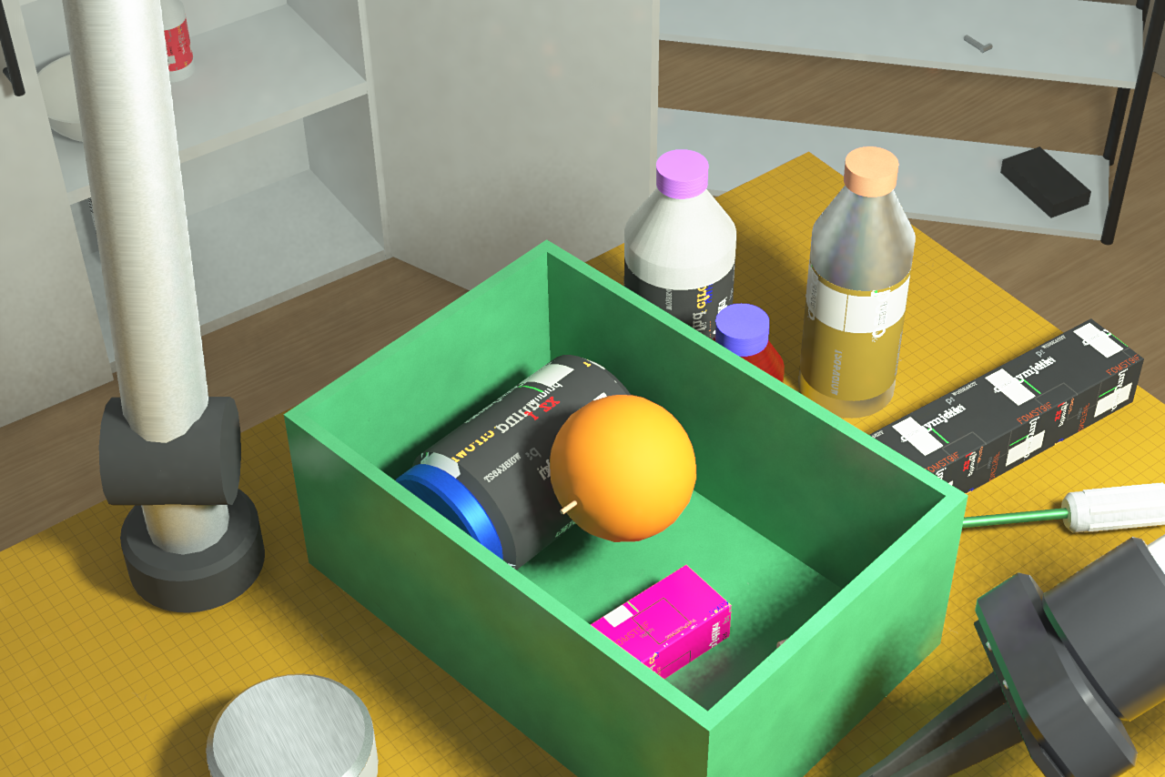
Operator: How far from the camera would you say the box at column 1018, row 408 is? Roughly is fine. Reply in plain English.
Robot: From where the picture was taken, the box at column 1018, row 408 is about 114 centimetres away.
Operator: Estimate the distance from the camera to the bottle at column 857, row 290. Roughly is fine. Reply in plain English.
Robot: The bottle at column 857, row 290 sits 111 centimetres from the camera.
Operator: please estimate depth for the screwdriver at column 1094, row 509
Roughly is fine. Reply in plain English.
Robot: The range from the camera to the screwdriver at column 1094, row 509 is 110 centimetres.
Operator: closer to camera: the spot at pixel column 1035, row 101 or the spot at pixel column 755, row 378? Reply in plain English.
Robot: When the spot at pixel column 1035, row 101 and the spot at pixel column 755, row 378 are compared by distance to the camera, the closer is the spot at pixel column 755, row 378.
Operator: What depth would a depth sensor at the camera report for the spot at pixel column 143, row 354? Roughly is fine. Reply in plain English.
Robot: As far as I can tell, the spot at pixel column 143, row 354 is 99 centimetres from the camera.
